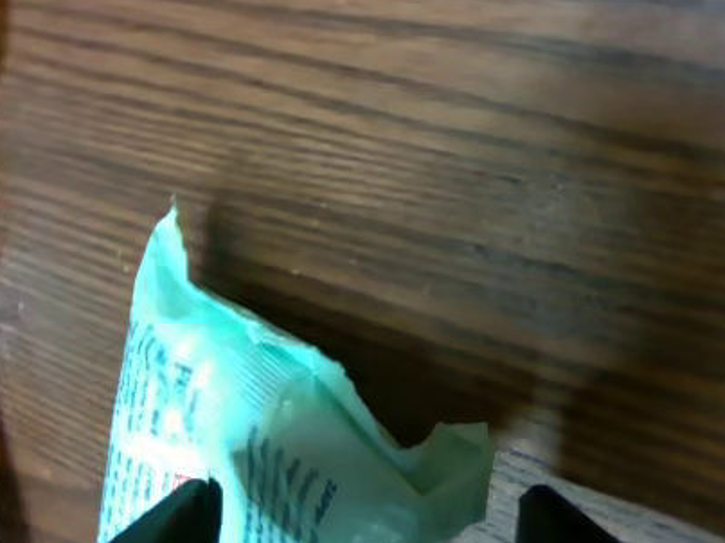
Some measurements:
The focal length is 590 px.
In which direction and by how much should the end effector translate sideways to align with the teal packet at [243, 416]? left by 20 millimeters
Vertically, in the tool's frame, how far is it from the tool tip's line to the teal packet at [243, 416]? up by 16 millimeters
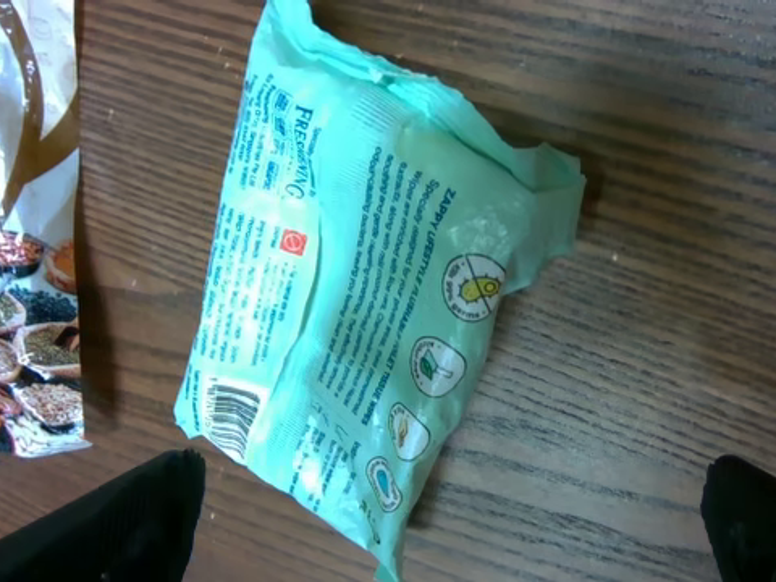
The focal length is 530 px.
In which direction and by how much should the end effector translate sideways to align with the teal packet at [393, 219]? left by 11 millimeters
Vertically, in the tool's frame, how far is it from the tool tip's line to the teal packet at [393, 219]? up by 43 millimeters
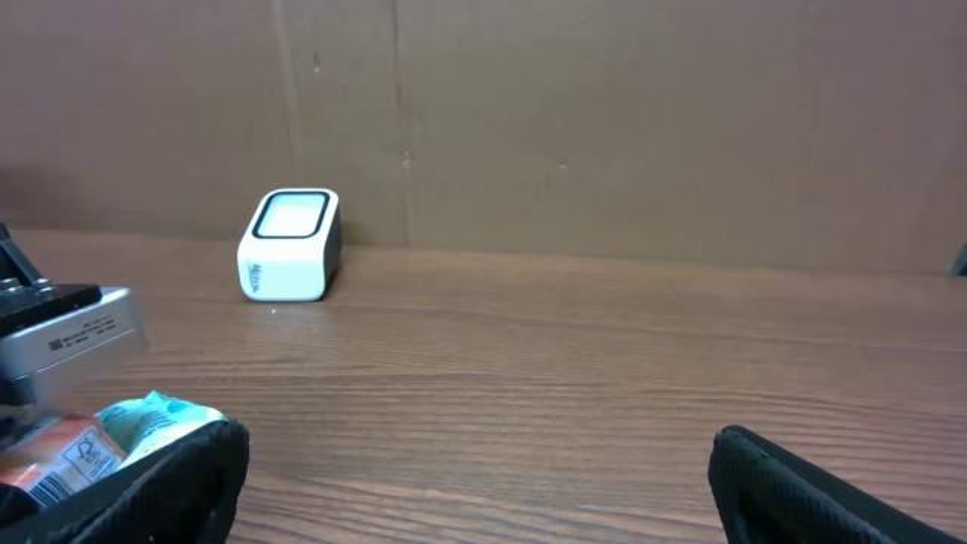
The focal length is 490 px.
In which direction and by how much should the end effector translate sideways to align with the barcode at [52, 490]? left by 138 millimeters
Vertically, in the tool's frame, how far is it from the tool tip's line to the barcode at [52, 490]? down by 59 millimeters
